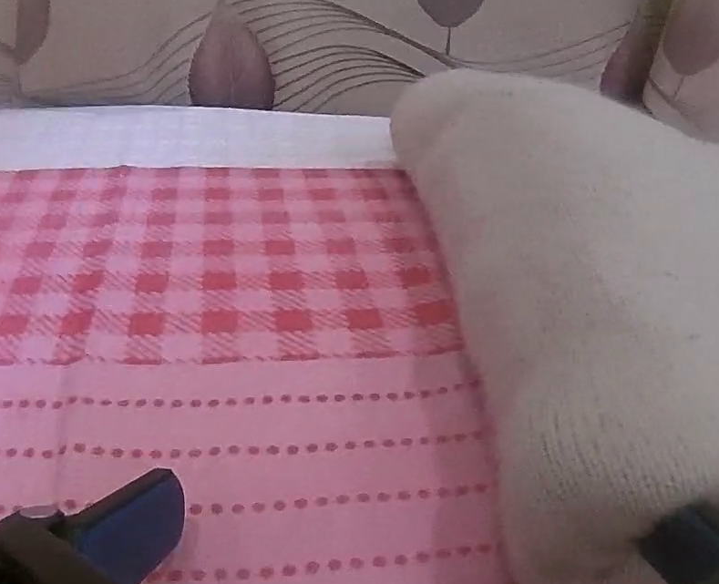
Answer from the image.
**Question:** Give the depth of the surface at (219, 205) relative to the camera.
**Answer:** 30.0 cm

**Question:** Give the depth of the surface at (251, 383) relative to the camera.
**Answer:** 20.2 cm

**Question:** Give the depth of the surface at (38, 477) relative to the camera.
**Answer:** 15.6 cm

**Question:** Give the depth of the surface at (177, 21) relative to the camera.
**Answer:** 38.2 cm

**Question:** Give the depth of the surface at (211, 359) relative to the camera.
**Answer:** 20.9 cm

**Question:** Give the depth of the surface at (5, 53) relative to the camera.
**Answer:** 37.3 cm

